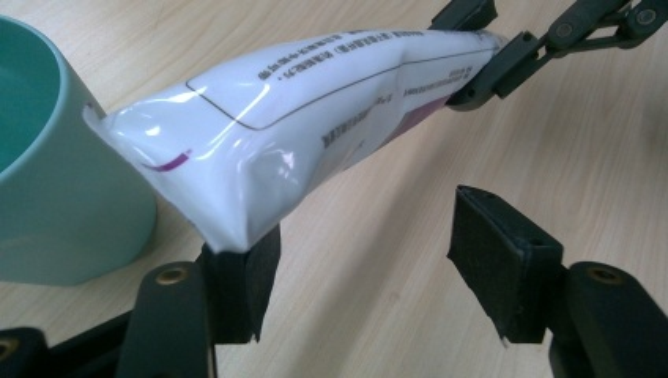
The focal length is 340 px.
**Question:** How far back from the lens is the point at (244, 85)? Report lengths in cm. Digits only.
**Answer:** 6.1

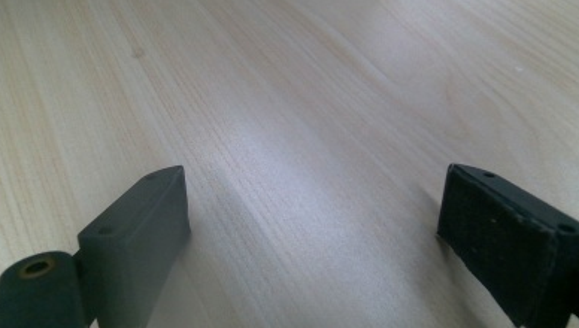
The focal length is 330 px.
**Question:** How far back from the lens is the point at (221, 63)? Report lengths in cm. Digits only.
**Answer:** 14.0

